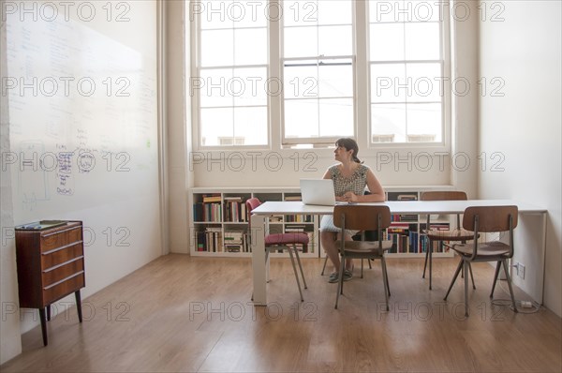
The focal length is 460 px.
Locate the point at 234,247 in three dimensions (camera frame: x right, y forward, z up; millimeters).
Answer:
(-594, 5922, -786)

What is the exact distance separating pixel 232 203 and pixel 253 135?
1.04 m

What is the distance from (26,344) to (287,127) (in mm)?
4008

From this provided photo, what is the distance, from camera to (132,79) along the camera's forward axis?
17.0 ft

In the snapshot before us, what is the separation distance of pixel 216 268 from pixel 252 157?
163 centimetres

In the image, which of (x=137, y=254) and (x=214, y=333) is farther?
(x=137, y=254)

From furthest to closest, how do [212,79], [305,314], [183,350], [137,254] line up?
[212,79] > [137,254] > [305,314] > [183,350]

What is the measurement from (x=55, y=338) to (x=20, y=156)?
135cm

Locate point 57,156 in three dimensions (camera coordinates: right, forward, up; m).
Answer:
(-1.85, 3.83, 0.25)

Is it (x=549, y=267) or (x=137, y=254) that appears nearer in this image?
(x=549, y=267)

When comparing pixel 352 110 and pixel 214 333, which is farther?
pixel 352 110

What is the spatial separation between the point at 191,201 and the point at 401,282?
2.82 metres

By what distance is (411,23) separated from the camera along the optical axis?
6.04 meters

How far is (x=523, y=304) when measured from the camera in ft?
12.4

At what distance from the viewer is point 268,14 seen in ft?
20.2

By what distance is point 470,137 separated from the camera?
5.77 meters

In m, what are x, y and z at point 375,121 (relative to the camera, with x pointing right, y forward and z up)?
(1.24, 6.10, 0.86)

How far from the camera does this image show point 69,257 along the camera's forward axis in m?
3.42

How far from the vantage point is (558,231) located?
3621mm

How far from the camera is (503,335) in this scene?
3.22 metres

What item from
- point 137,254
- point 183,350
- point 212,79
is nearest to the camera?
point 183,350

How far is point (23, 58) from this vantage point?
346 cm

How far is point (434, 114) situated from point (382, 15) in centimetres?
146
